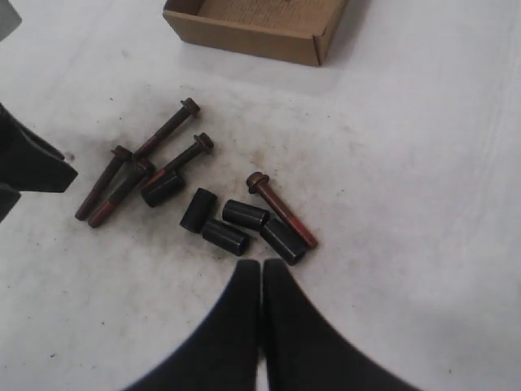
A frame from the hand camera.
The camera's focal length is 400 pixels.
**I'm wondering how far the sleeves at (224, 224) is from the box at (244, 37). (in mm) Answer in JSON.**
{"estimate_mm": 166}

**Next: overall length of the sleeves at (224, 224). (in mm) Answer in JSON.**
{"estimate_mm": 38}

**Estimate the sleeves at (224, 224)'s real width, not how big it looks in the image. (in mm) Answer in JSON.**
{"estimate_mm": 17}

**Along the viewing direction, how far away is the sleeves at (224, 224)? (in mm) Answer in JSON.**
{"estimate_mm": 313}

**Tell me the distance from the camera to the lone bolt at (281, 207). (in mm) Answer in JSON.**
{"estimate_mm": 306}

